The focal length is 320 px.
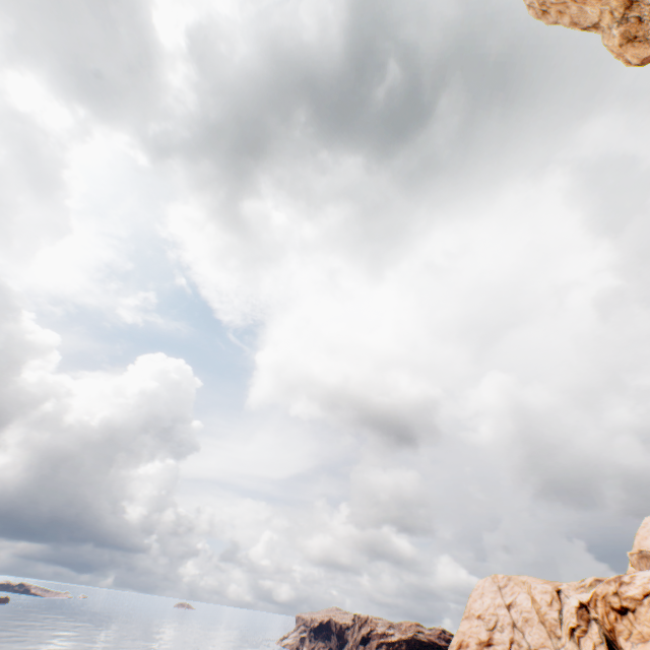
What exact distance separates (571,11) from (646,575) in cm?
6750

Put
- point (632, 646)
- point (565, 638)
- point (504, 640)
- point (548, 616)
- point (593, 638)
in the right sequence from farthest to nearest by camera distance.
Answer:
point (504, 640) > point (548, 616) > point (565, 638) > point (593, 638) > point (632, 646)

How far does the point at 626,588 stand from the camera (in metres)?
46.1

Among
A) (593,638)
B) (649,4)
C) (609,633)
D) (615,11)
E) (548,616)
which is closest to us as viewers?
(649,4)

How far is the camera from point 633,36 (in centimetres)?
1409

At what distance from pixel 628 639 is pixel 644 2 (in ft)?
224

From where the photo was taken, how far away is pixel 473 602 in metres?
77.7

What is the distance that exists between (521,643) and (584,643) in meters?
23.9

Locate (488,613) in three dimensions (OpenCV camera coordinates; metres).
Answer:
(37.08, 65.74, 73.94)

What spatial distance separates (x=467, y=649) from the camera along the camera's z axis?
232 ft

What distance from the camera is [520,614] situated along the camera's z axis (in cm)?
6944

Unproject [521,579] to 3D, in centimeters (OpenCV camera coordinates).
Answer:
(4546, 5886, 7519)

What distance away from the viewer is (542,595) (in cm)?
6694

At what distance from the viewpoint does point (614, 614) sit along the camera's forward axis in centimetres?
4588

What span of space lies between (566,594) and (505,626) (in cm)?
1577

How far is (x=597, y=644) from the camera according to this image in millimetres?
47781

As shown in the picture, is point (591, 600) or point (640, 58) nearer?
point (640, 58)

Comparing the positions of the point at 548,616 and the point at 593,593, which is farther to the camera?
the point at 548,616

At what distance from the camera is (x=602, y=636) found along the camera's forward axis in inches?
1890

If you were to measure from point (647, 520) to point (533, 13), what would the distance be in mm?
93270

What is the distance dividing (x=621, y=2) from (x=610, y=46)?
2.46 m

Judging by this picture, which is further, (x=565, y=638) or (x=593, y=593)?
(x=565, y=638)

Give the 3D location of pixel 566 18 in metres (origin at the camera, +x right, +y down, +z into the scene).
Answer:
(12.32, -15.63, 16.59)
